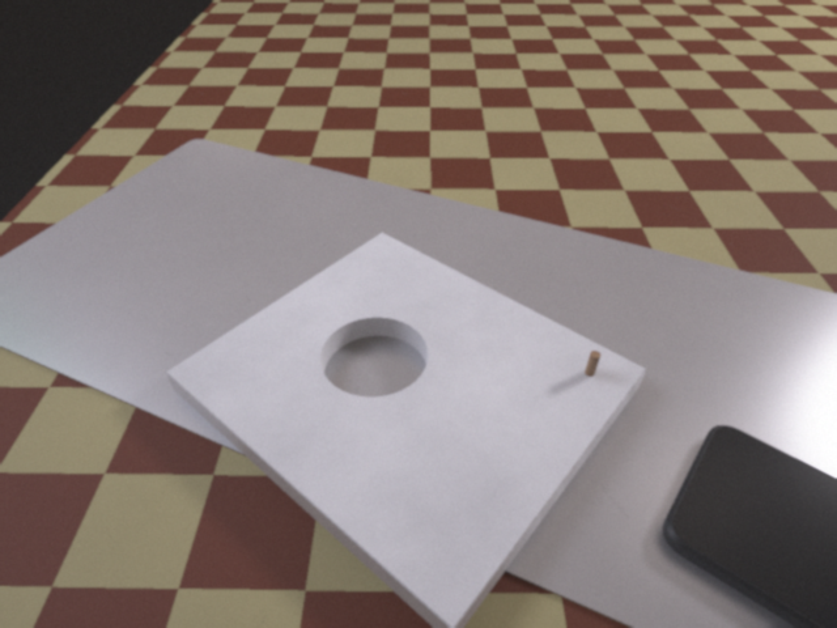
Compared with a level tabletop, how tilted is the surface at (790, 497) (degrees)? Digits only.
0

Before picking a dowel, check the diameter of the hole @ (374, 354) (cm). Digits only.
5.3

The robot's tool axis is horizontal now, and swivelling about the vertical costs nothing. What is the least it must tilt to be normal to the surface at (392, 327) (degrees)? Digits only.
0

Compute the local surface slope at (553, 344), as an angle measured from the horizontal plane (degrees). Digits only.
0

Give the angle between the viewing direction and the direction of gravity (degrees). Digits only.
47

